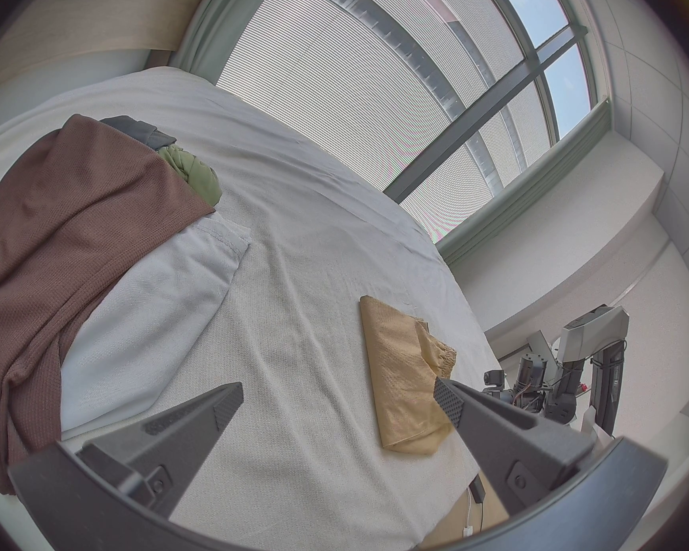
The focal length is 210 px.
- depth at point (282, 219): 14.8 in
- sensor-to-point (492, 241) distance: 71.4 in
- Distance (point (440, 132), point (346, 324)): 61.8 in
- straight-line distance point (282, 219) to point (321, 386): 11.7 in
